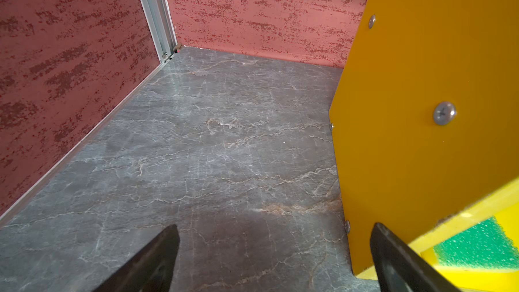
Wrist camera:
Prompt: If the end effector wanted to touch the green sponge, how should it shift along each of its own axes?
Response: Right: 0.17 m, down: 0.07 m and forward: 0.04 m

